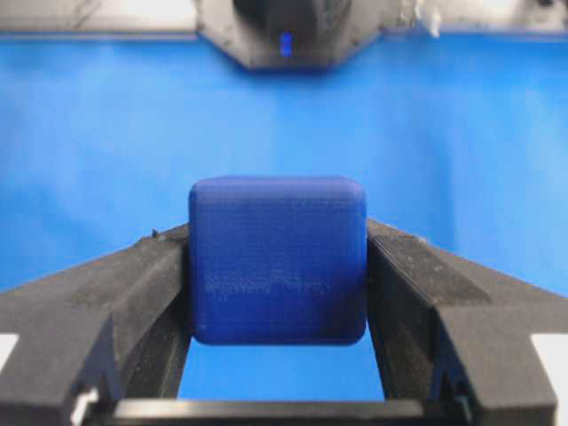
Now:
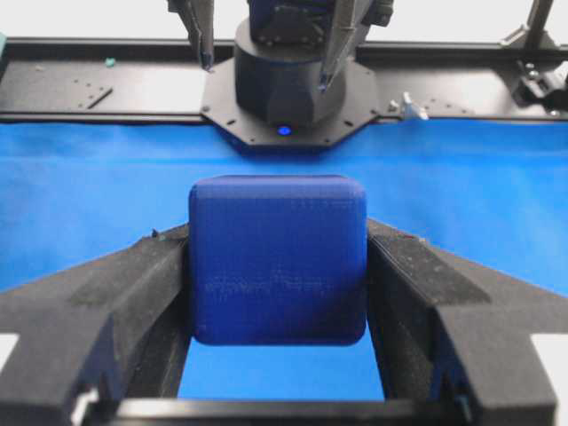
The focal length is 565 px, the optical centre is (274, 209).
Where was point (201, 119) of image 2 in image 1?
[196, 38]
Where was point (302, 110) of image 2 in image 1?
[304, 27]
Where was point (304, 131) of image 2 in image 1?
[307, 49]
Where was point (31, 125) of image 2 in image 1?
[16, 46]
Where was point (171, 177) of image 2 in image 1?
[167, 102]
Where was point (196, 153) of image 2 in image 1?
[192, 74]
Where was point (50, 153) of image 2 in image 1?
[38, 76]
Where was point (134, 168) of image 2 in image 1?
[128, 92]
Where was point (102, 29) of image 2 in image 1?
out of view
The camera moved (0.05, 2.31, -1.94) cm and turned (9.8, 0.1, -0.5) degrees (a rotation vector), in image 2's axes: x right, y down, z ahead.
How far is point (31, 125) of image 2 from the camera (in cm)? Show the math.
In image 1: (16, 46)
Lens distortion: small
With the camera's turn undone = (16, 46) rotated by (-9.8, -0.1, 0.5) degrees = (24, 144)
Disparity in y = 144 - 125 = 19 px
Pixels from centre = 144 - 209 = -65 px
Depth = (focal length * move down - pixels from centre * move ahead) / disparity = (565 * 2.31 - (-65) * (-1.94)) / 19 = (1305.15 - 126.1) / 19 = 1179.05 / 19 = 62.1 cm
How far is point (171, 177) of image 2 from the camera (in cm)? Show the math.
In image 1: (167, 102)
Lens distortion: small
With the camera's turn undone = (167, 102) rotated by (-9.8, -0.1, 0.5) degrees = (168, 199)
Disparity in y = 199 - 177 = 22 px
Pixels from centre = 199 - 209 = -10 px
Depth = (focal length * move down - pixels from centre * move ahead) / disparity = (565 * 2.31 - (-10) * (-1.94)) / 22 = (1305.15 - 19.4) / 22 = 1285.75 / 22 = 58.4 cm
